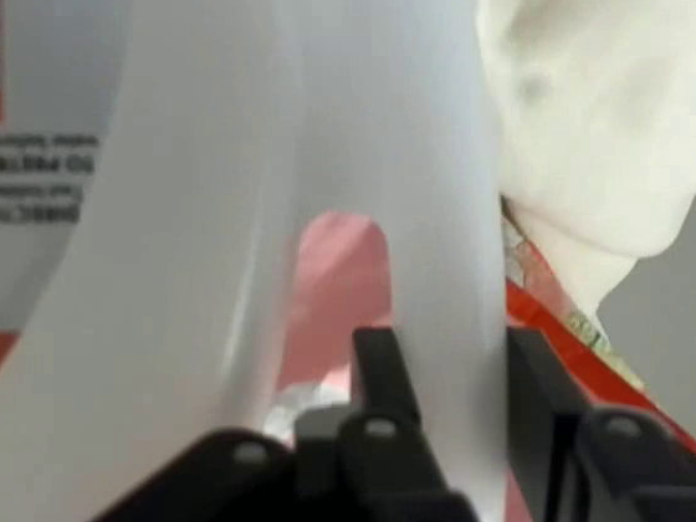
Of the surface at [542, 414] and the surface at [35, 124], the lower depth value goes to the surface at [35, 124].
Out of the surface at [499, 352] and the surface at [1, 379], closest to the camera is the surface at [1, 379].
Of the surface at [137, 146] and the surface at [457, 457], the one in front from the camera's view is the surface at [137, 146].
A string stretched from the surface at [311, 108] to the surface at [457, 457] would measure 0.062m.
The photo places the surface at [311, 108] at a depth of 0.148m.
